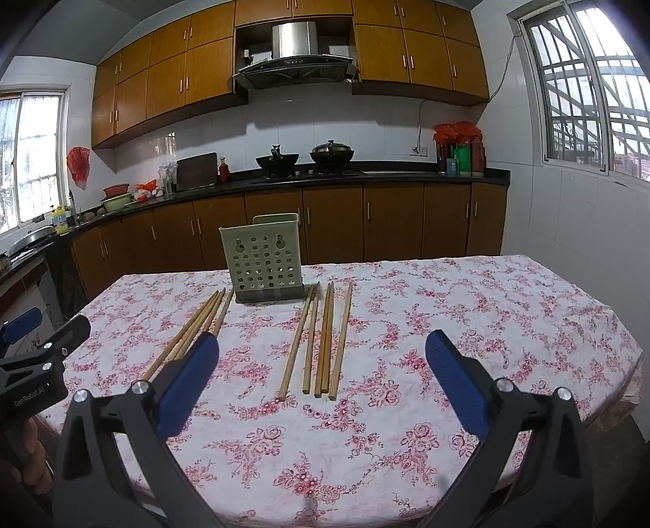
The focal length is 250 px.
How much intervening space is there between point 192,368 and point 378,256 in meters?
1.62

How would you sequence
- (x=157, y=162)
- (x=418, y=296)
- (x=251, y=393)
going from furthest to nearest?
1. (x=157, y=162)
2. (x=418, y=296)
3. (x=251, y=393)

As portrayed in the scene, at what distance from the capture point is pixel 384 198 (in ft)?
4.94

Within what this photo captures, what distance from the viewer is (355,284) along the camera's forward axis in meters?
0.48

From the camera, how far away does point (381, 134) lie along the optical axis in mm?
1840

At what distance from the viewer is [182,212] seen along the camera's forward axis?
1.50 m

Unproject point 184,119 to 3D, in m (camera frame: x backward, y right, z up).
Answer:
(-1.705, -1.251, 1.306)

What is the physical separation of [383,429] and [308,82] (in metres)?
2.19

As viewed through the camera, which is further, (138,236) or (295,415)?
(138,236)

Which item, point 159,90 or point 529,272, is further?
point 159,90

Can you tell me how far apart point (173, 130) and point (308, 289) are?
2.29 metres

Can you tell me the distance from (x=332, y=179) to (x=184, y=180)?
4.483 feet

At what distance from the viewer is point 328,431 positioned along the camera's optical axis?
0.20 m

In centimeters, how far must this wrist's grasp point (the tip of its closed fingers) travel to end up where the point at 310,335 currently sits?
22.2

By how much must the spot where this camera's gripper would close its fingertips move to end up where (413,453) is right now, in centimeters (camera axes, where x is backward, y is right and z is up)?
(-3.8, 8.0, -13.3)

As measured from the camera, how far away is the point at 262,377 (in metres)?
0.27

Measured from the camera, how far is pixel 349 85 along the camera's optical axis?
168.0cm

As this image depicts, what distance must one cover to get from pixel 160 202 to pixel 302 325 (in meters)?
1.68

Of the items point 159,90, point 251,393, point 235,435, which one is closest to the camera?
point 235,435

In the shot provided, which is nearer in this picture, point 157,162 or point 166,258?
point 166,258

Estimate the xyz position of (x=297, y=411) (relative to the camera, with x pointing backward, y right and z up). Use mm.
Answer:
(-225, -27, -151)

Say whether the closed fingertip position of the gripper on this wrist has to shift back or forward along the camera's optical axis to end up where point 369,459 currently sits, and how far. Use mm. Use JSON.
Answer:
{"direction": "forward", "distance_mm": 39}

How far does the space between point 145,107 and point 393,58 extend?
6.467ft

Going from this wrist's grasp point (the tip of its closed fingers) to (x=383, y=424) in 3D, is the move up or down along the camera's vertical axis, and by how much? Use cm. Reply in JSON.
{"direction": "down", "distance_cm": 11.9}

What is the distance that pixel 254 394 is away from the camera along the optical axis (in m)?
0.24

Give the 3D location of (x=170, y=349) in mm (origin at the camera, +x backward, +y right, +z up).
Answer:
(-307, -229, -125)

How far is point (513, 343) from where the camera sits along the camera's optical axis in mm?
267
